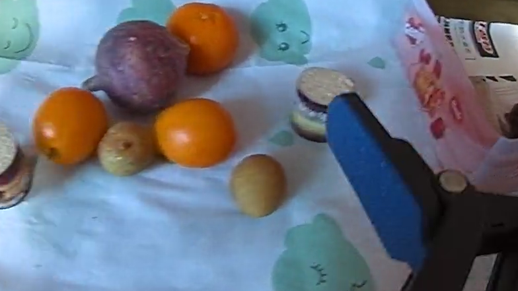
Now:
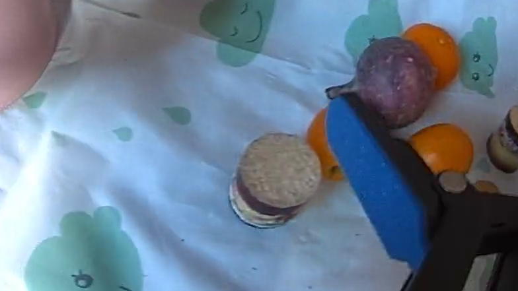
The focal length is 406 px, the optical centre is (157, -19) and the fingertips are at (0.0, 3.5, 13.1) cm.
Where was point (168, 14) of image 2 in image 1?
out of view
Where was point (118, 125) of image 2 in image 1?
out of view
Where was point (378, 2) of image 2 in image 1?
out of view
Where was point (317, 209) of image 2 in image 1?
[51, 193]
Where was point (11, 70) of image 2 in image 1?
out of view
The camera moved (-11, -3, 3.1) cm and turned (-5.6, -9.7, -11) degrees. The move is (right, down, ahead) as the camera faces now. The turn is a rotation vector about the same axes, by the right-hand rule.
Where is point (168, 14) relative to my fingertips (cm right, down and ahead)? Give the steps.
Match in image 1: out of view, so can't triangulate
Estimated depth ≈ 25.8 cm
Right of the camera = (x - centre x) × depth / focal length = (168 - 157) × 25.8 / 406 = 0.7 cm
Down from the camera = (y - centre y) × depth / focal length = (14 - (-19)) × 25.8 / 406 = 2.1 cm
Offset = (right, down, depth) - fingertips = (0.7, 2.1, 25.8) - (0.0, 3.5, 13.1) = (0.7, -1.4, 12.7) cm
Between the fingers? no
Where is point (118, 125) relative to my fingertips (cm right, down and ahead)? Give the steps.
Match in image 1: out of view, so can't triangulate
Estimated depth ≈ 18.2 cm
Right of the camera ≈ -1.8 cm
Down from the camera ≈ 6.8 cm
Offset = (right, down, depth) - fingertips = (-1.8, 6.8, 18.2) - (0.0, 3.5, 13.1) = (-1.8, 3.3, 5.1) cm
Between the fingers? no
